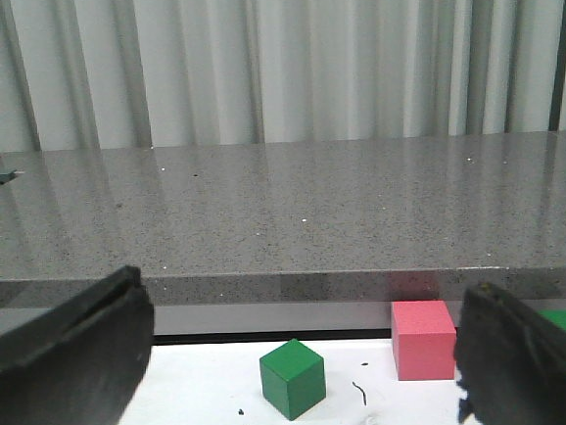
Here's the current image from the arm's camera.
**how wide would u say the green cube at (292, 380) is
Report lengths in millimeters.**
75 millimeters.

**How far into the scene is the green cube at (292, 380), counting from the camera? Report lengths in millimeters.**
463 millimeters.

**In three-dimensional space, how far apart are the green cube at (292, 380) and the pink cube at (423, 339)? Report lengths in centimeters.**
14.2 centimeters.

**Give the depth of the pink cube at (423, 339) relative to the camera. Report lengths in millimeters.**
500 millimeters.

